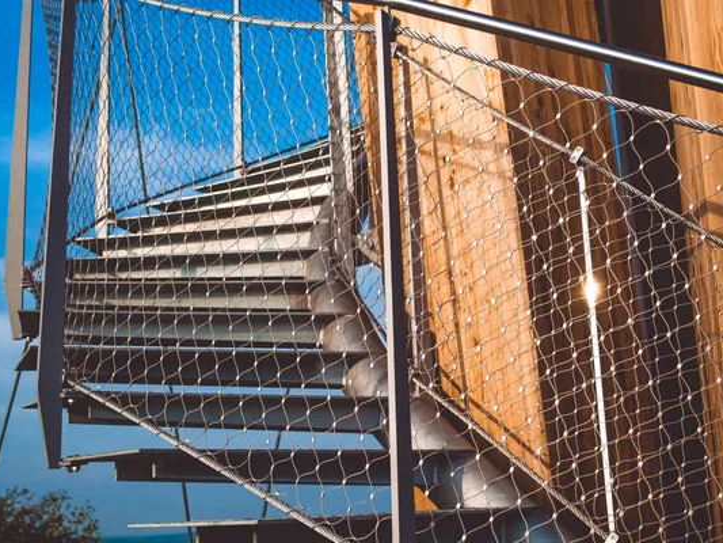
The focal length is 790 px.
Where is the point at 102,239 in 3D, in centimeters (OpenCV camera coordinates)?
(-109, -13, 337)

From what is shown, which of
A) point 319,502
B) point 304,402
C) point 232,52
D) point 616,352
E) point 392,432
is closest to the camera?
point 392,432

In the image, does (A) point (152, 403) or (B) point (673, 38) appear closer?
(A) point (152, 403)

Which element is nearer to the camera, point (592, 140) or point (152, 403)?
point (152, 403)

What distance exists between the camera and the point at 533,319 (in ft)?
6.88

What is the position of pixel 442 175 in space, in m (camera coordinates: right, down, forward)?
(0.25, -0.29, 2.44)

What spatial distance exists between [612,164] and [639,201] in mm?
159

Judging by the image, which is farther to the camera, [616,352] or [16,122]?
[16,122]

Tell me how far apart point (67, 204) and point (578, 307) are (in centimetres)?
147

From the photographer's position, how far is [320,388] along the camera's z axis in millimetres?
2283

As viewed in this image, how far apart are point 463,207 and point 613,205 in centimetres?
61

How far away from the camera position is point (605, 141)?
2617 millimetres

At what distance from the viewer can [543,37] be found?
1.40 metres

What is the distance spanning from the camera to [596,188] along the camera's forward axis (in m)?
2.53

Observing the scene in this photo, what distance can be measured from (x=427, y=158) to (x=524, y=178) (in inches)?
14.3

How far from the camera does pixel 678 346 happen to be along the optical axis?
2641 millimetres

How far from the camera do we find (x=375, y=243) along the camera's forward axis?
297cm

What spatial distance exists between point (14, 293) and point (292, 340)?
995 millimetres

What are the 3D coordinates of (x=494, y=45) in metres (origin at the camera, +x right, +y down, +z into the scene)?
(0.38, -0.65, 2.30)

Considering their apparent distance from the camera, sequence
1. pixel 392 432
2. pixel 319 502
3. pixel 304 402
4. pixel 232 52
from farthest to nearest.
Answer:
pixel 232 52 > pixel 304 402 > pixel 319 502 > pixel 392 432

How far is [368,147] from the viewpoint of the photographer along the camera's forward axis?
105 inches

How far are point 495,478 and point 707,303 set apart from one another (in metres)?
0.95

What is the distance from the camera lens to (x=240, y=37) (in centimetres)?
453
